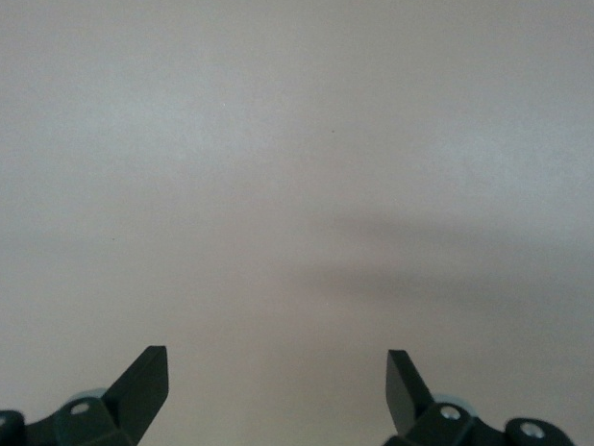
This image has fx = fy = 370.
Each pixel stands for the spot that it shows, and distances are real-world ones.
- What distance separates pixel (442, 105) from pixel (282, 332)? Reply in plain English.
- 17.1 inches or so.
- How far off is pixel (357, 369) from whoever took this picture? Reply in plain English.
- 24.4 inches or so.
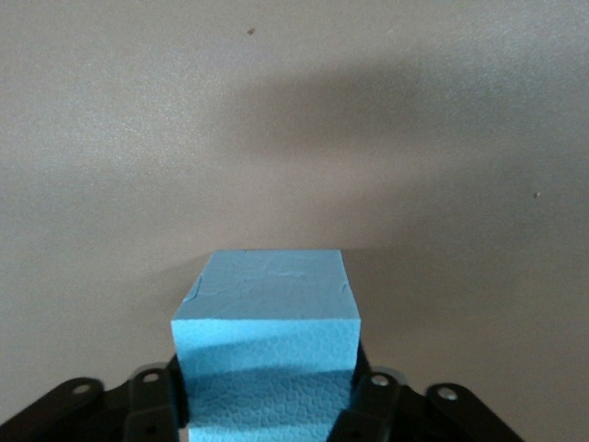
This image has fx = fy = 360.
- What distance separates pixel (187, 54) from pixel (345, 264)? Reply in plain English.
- 4.4 inches or so.
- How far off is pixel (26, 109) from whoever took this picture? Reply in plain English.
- 5.8 inches or so.
